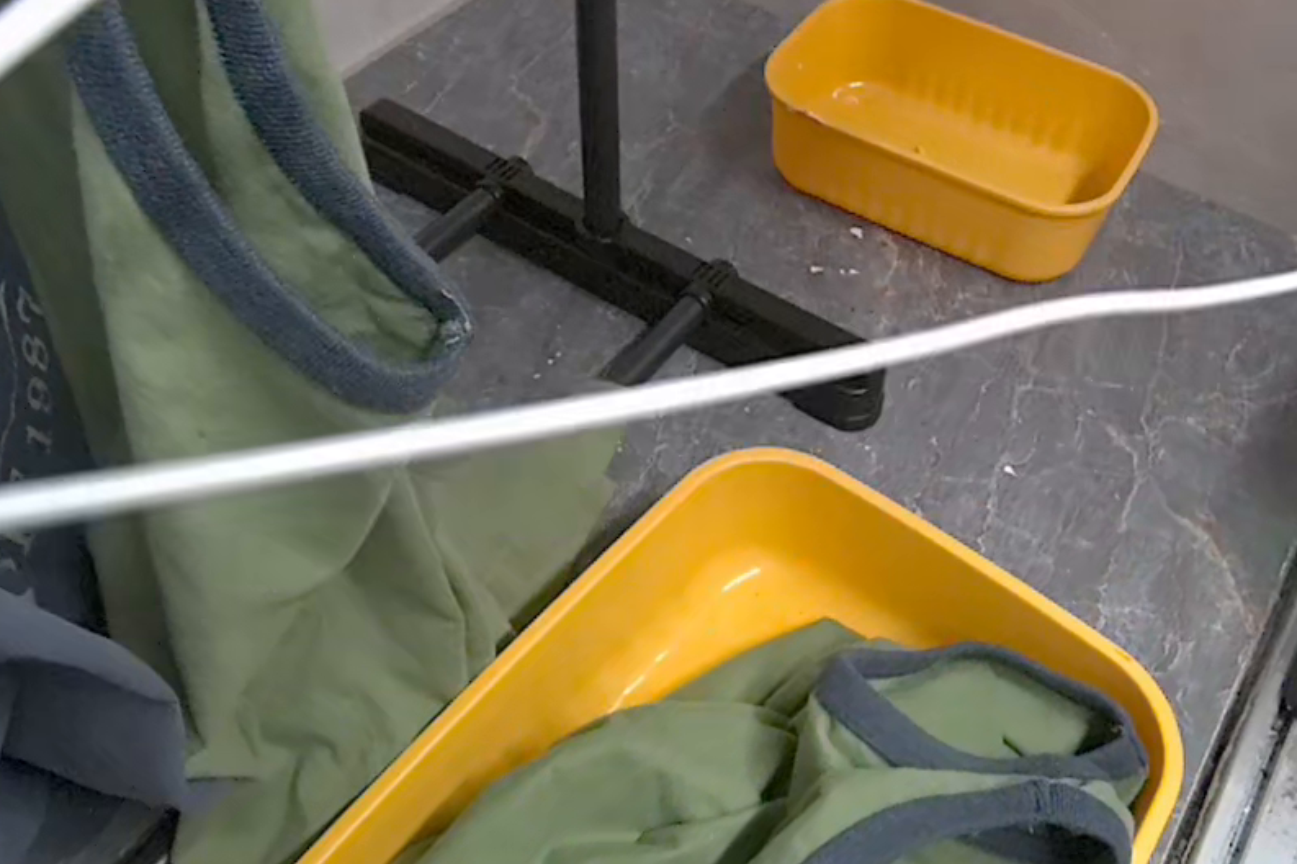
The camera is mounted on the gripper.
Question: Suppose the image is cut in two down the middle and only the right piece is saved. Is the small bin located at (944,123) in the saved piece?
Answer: Yes

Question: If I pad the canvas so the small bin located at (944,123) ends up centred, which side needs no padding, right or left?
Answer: Left

